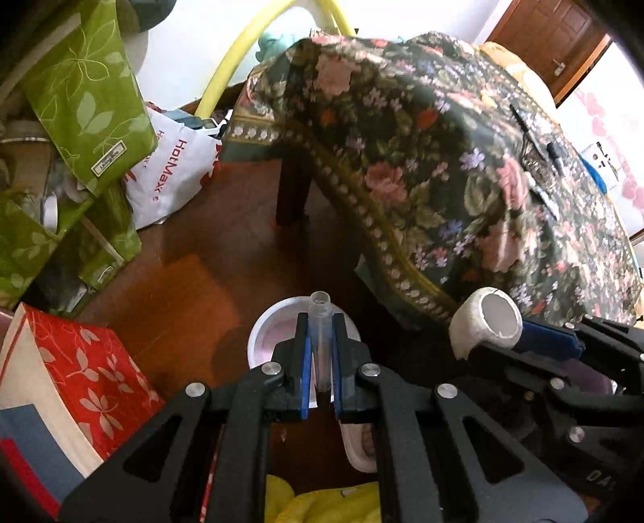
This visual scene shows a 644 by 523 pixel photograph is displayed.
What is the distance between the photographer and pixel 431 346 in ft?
1.090

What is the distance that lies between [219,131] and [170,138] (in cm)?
26.2

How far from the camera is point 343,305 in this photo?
0.618 meters

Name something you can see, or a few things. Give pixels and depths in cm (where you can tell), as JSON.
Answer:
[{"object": "clear plastic tube", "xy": [321, 322]}, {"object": "white cup", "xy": [266, 342]}, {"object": "roll", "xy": [485, 320]}, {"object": "bed leg", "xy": [292, 189], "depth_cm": 50.2}, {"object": "white shopping bag", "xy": [173, 161], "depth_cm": 48.8}, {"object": "dark floral cover", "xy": [463, 161], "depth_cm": 19.2}]

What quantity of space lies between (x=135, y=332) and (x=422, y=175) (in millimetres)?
670

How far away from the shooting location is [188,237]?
585mm

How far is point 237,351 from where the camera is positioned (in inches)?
20.44

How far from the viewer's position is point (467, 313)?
10.2 cm

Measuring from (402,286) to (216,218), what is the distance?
0.537m

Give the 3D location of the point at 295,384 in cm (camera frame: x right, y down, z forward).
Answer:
(-0.9, 4.1, 7.4)

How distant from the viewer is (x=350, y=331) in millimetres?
400

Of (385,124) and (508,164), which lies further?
(385,124)

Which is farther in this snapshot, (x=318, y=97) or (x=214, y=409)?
(x=318, y=97)

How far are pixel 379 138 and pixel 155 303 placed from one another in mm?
594

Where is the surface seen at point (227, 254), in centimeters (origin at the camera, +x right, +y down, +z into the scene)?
(-24.1, -1.3, 59.7)

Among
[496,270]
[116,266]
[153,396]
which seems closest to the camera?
[496,270]

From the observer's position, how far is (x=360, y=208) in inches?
11.96

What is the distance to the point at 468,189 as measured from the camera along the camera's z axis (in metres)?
0.198
